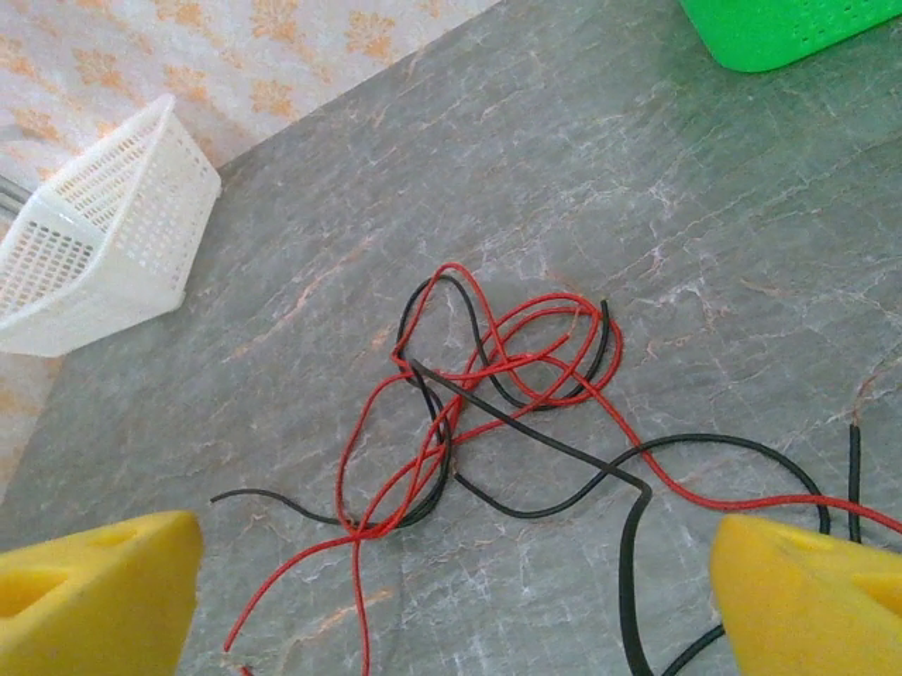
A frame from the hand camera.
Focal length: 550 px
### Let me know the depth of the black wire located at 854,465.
8.2 inches

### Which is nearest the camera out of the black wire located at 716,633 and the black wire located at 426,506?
the black wire located at 716,633

